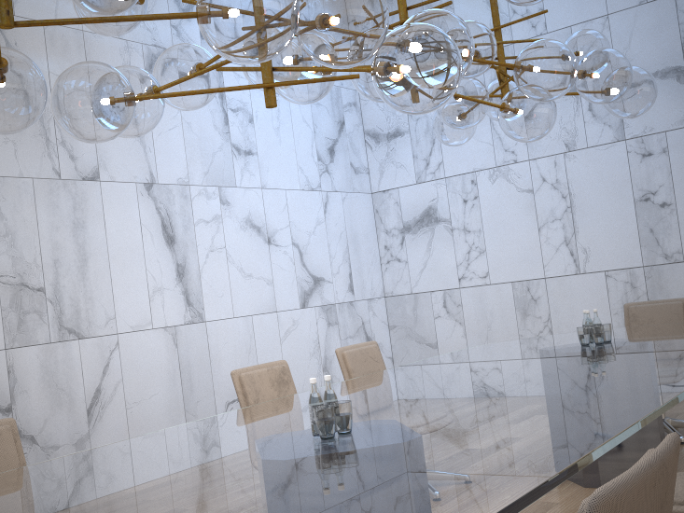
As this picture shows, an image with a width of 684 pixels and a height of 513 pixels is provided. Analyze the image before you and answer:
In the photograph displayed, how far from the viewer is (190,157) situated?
7550 mm

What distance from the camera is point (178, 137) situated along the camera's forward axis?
7.46 meters

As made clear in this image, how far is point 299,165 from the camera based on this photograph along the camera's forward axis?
885cm

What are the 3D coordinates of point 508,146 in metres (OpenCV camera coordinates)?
(1.77, -1.17, 8.90)

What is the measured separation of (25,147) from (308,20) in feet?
14.5

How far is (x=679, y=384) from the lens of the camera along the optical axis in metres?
3.24

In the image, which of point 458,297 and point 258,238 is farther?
point 458,297

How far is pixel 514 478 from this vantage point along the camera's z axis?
6.80ft

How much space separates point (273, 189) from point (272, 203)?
0.49ft

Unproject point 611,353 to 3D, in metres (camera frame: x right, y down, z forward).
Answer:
(1.50, 0.54, 4.64)

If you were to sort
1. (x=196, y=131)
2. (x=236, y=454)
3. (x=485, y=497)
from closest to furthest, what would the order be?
(x=485, y=497) → (x=236, y=454) → (x=196, y=131)

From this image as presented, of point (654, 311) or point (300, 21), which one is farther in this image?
point (654, 311)

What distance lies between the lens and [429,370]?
487 cm

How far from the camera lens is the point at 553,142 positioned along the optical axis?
28.3 ft

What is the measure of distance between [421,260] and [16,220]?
4865 mm

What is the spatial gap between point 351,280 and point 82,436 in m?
3.91

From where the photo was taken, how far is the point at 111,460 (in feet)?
10.0

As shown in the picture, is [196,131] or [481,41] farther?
[196,131]

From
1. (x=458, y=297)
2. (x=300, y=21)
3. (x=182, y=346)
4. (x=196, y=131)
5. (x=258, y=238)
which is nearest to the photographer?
(x=300, y=21)

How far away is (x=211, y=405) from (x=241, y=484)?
5.11 m

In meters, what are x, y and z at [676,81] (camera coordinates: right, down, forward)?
(3.14, -1.65, 7.91)

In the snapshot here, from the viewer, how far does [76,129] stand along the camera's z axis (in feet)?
9.10

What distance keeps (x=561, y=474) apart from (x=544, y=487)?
112 millimetres
